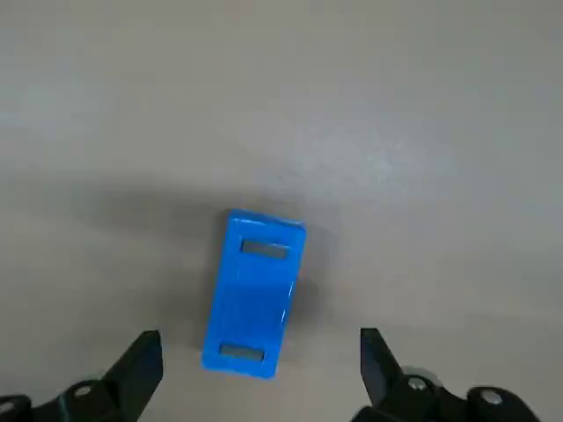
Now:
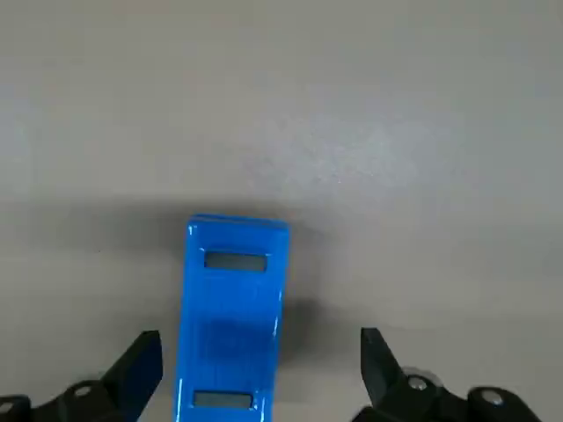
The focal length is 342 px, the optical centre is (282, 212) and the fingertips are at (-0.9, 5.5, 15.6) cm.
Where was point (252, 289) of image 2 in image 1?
[274, 272]
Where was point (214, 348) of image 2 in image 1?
[239, 314]
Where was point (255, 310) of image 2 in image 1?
[274, 289]
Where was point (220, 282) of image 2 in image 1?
[250, 265]
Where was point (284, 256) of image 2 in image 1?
[301, 250]
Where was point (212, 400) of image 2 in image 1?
[234, 351]
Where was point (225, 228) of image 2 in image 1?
[258, 224]
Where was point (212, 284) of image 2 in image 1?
[243, 265]
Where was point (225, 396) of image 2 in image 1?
[244, 349]
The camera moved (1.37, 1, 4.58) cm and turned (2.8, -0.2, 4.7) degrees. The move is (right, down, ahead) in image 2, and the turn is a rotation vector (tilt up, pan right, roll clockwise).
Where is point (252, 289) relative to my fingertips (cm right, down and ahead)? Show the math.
Same point in image 1: (274, 272)
Lens distortion: small
Without the rotation = (274, 272) rotated by (-2.8, 0.2, -4.7) degrees = (281, 290)
Disparity in x = 281 - 252 = 29 px
Pixels from centre = 281 - 282 = -1 px
Depth = (focal length * move right - pixels from centre * move ahead) / disparity = (342 * 1.37 - (-1) * 4.58) / 29 = (468.54 - (-4.58)) / 29 = 473.12 / 29 = 16.3 cm
Right of the camera = (x - centre x) * depth / focal length = (252 - 282) * 16.3 / 342 = -1.4 cm
Down from the camera = (y - centre y) * depth / focal length = (289 - 212) * 16.3 / 342 = 3.7 cm
From the fingertips = (right, down, depth) - fingertips = (-1.4, 3.7, 16.3) - (-0.9, 5.5, 15.6) = (-0.5, -1.8, 0.7) cm
Would the fingertips close on that exact spot? maybe
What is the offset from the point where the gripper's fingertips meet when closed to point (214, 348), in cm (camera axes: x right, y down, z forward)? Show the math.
Same point in image 1: (239, 314)
Lens distortion: small
Without the rotation = (239, 314) rotated by (-2.8, 0.2, -4.7) degrees = (249, 336)
Disparity in x = 249 - 214 = 35 px
Pixels from centre = 249 - 282 = -33 px
Depth = (focal length * move right - pixels from centre * move ahead) / disparity = (342 * 1.37 - (-33) * 4.58) / 35 = (468.54 - (-151.14)) / 35 = 619.68 / 35 = 17.7 cm
Right of the camera = (x - centre x) * depth / focal length = (214 - 282) * 17.7 / 342 = -3.5 cm
Down from the camera = (y - centre y) * depth / focal length = (348 - 212) * 17.7 / 342 = 7.0 cm
From the fingertips = (right, down, depth) - fingertips = (-3.5, 7.0, 17.7) - (-0.9, 5.5, 15.6) = (-2.6, 1.5, 2.1) cm
Would the fingertips close on that exact spot? no
